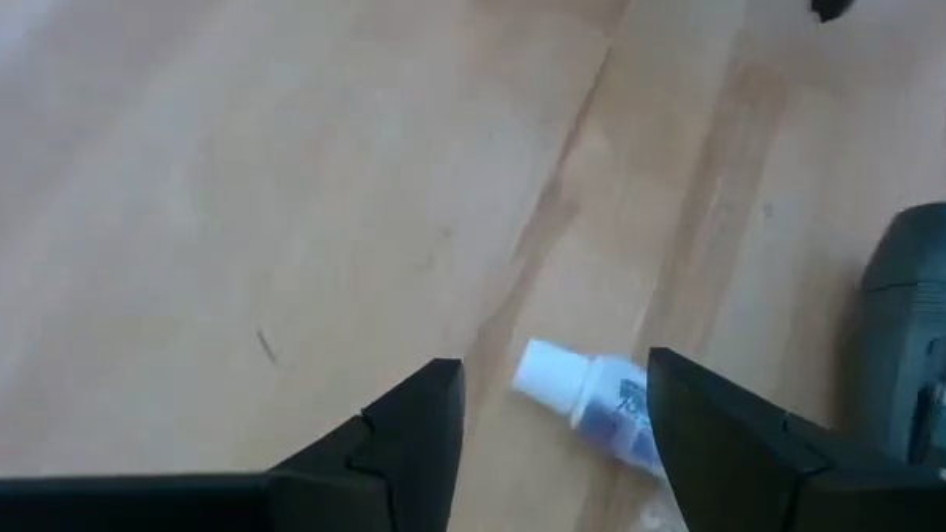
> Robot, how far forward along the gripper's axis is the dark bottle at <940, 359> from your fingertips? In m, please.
0.020 m.
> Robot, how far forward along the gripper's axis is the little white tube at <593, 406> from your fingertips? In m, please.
0.020 m.
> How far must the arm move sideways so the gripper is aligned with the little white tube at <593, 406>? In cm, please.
1.3 cm to the right.
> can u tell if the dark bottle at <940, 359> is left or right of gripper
Right.
